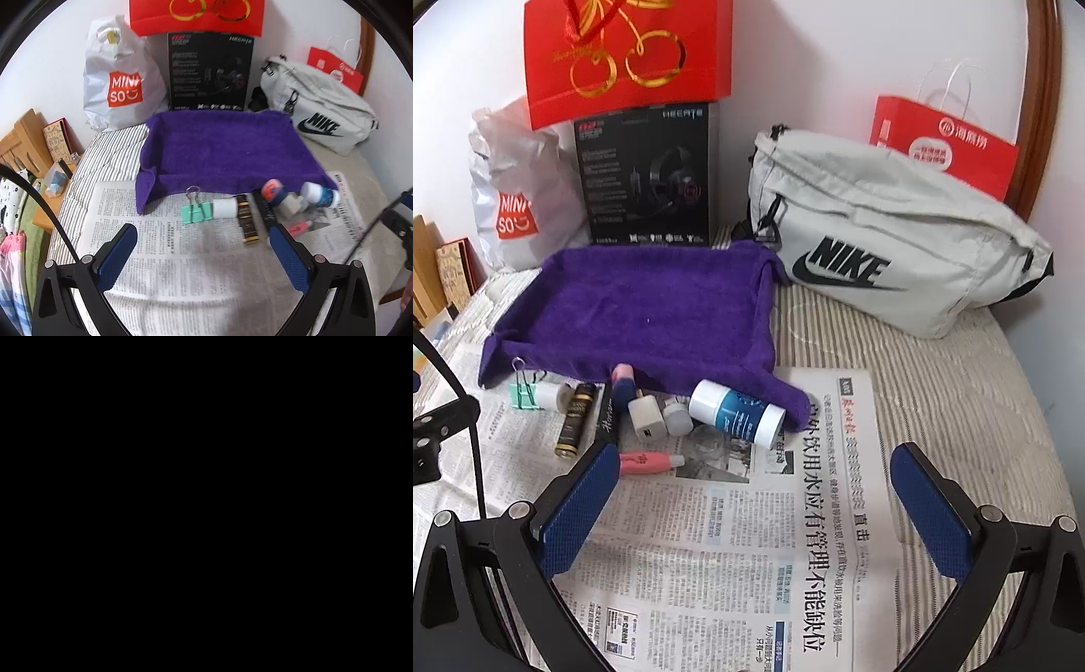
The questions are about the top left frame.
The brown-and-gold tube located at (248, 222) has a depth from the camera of 8.4 inches.
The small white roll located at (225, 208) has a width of 1.4 inches.
